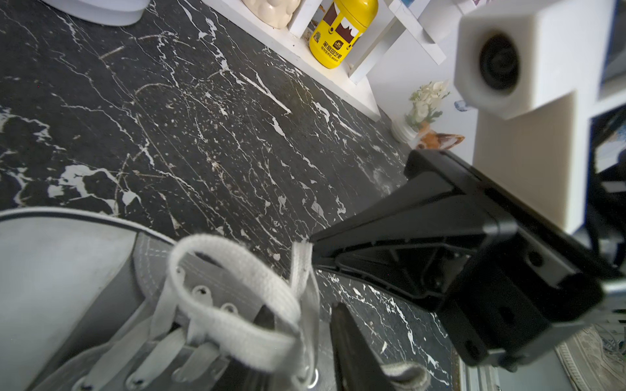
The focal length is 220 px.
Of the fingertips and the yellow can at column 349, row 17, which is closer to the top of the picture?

The yellow can at column 349, row 17 is nearer the top of the picture than the fingertips.

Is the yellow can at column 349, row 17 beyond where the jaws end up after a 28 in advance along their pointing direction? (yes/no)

No.

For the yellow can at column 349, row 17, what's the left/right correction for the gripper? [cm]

Probably 6.9 cm to the right.

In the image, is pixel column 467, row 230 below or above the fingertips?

Pixel column 467, row 230 appears above the fingertips in the image.

